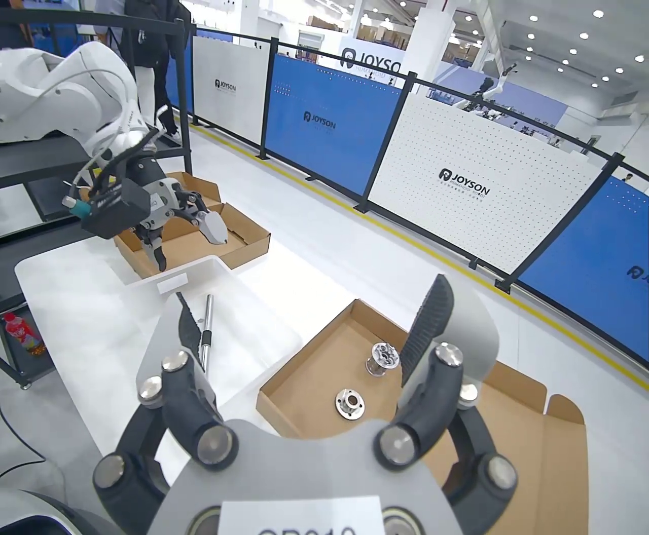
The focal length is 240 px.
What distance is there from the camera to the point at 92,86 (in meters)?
0.24

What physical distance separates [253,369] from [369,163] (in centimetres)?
202.1

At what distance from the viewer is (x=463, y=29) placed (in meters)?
3.49

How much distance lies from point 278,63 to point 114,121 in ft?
8.46

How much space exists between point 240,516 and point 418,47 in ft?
12.92

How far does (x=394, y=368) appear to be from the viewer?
53.1 cm

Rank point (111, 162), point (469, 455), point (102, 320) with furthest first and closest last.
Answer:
point (102, 320)
point (111, 162)
point (469, 455)

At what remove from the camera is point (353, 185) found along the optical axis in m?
2.24

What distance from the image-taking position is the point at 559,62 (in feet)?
11.33

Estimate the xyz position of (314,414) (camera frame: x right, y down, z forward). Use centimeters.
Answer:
(-0.5, 25.2, 43.1)

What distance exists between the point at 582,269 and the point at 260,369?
83.38 inches

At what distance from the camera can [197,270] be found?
1.835ft

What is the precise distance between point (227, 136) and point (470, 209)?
2904 millimetres

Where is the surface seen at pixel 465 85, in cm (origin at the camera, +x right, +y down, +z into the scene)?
(229.5, -284.1, 350.5)

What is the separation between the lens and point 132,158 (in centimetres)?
28.5

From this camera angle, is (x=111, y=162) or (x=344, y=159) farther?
(x=344, y=159)

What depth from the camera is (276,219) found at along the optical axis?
1953 mm

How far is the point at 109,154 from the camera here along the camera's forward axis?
0.28 meters

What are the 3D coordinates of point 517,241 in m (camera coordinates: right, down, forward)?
(1.402, -0.196, 1.645)

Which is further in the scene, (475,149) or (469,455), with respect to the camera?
(475,149)

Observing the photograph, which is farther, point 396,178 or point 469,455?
point 396,178

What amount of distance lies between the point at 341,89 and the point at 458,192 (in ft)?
4.12

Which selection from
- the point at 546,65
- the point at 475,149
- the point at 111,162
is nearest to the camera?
the point at 111,162
